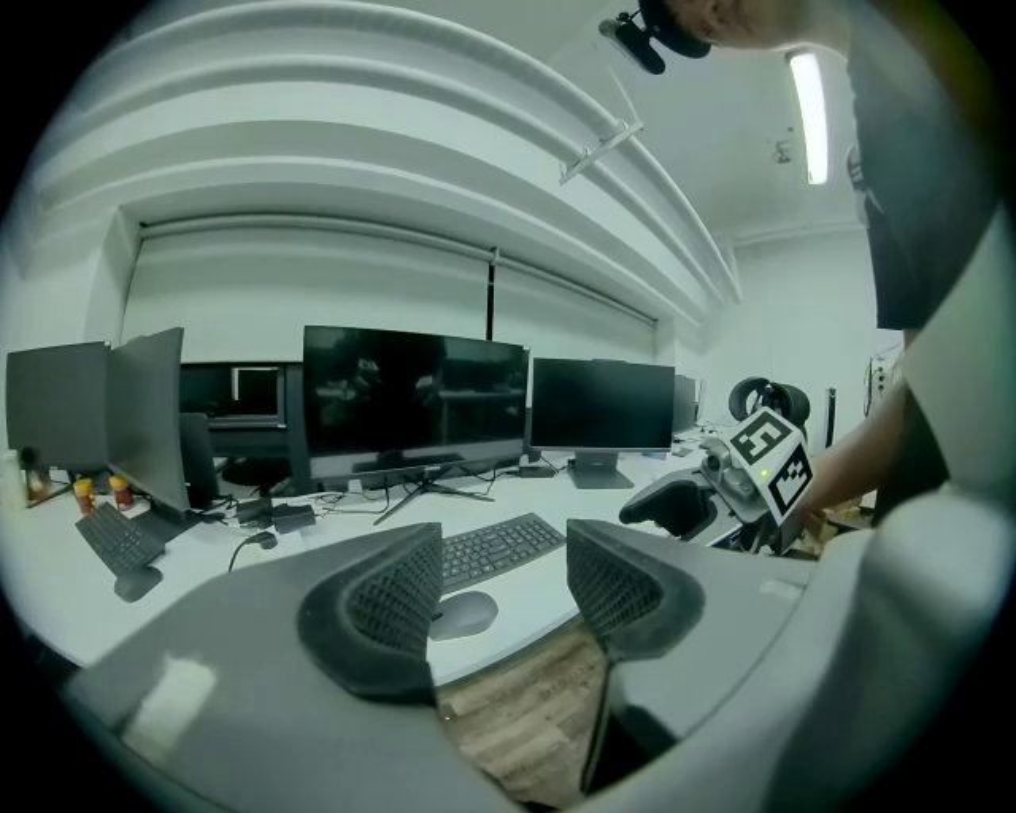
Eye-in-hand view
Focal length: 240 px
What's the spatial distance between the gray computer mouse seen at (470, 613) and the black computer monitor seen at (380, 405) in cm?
47.3 cm
